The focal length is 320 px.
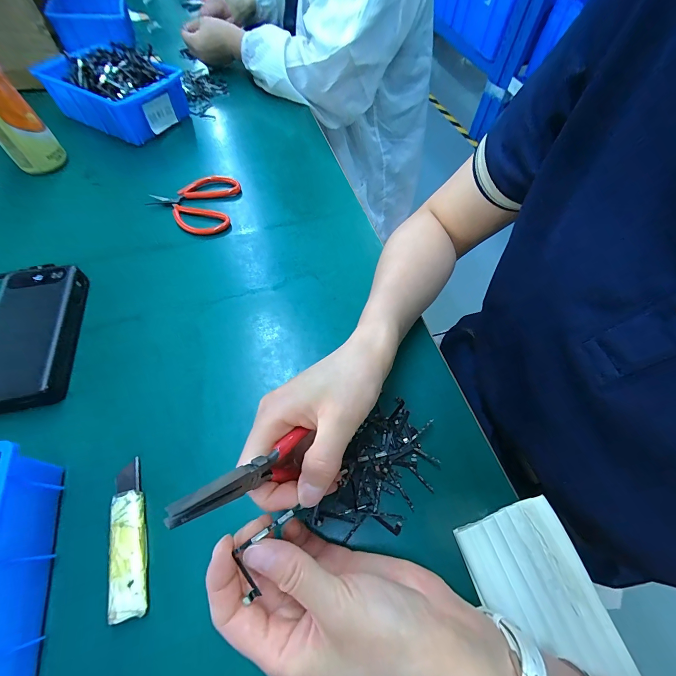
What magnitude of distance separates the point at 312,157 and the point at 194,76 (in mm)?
327

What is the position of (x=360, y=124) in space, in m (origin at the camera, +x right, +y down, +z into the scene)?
(0.048, -0.460, 0.685)

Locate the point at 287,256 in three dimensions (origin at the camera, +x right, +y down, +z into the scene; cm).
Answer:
(-6.4, -10.3, 40.1)

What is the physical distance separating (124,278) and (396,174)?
729mm

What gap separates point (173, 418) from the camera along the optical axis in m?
0.302

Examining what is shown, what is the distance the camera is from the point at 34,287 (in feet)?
1.096

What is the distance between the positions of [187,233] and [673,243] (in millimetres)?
454

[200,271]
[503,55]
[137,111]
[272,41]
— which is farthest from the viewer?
[503,55]

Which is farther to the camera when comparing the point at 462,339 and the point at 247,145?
the point at 247,145

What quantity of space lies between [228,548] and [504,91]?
231.0 cm

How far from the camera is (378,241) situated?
1.377 ft

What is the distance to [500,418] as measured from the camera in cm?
32.8

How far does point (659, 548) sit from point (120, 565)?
36.2 centimetres

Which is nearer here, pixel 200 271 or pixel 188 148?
pixel 200 271

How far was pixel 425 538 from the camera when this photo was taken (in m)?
0.252

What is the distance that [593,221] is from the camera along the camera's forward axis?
0.666 feet

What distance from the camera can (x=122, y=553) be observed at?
23.3cm

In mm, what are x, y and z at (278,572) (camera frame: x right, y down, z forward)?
(-31, 123, 166)

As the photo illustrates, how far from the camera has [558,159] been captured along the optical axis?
0.219 metres

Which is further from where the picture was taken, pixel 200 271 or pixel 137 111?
pixel 137 111

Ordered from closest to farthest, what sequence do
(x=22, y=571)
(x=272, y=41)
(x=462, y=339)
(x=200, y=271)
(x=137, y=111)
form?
1. (x=22, y=571)
2. (x=200, y=271)
3. (x=462, y=339)
4. (x=137, y=111)
5. (x=272, y=41)

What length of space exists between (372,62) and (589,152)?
1.700 ft

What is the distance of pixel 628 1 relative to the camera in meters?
0.171
